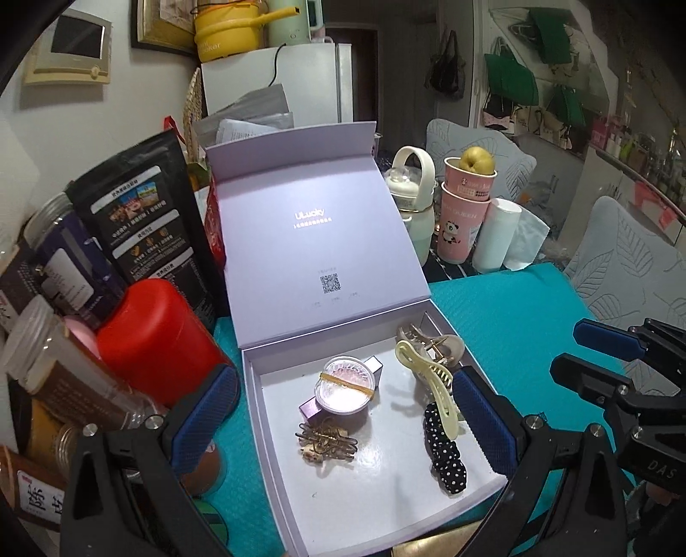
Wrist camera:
**Question:** In this picture, how far from the camera is point [473, 294]?
(A) 36.9 cm (B) 79.1 cm
**Answer:** (A) 36.9 cm

**Question:** dist point [252, 332] to the red canister at [158, 330]?
(A) 18.1 cm (B) 10.7 cm
**Answer:** (B) 10.7 cm

**Question:** Checking: how far is the red canister at [158, 330] from my camera right now?
(A) 16.6 cm (B) 8.4 cm (C) 11.8 cm
**Answer:** (A) 16.6 cm

**Question:** Say which is more distant from the camera: point [165, 291] or the open lilac box at [274, 433].
(A) the open lilac box at [274, 433] (B) point [165, 291]
**Answer:** (A) the open lilac box at [274, 433]

**Question:** Which of point [487, 301] and point [541, 145] is at the greater distance from the camera?
(A) point [487, 301] (B) point [541, 145]
**Answer:** (B) point [541, 145]

**Question:** Where along the depth axis is point [375, 260], counting from the camera?
(A) 65.2 cm (B) 29.8 cm (C) 96.3 cm (D) 44.1 cm
**Answer:** (B) 29.8 cm

**Question:** What is the distance between the camera and point [252, 332]?
(A) 12.7 cm (B) 6.2 cm (C) 53.0 cm (D) 25.9 cm
**Answer:** (D) 25.9 cm

**Question:** Find the distance between point [151, 400] and the camera.
(A) 10.3 cm (B) 6.7 cm (C) 15.7 cm
**Answer:** (C) 15.7 cm

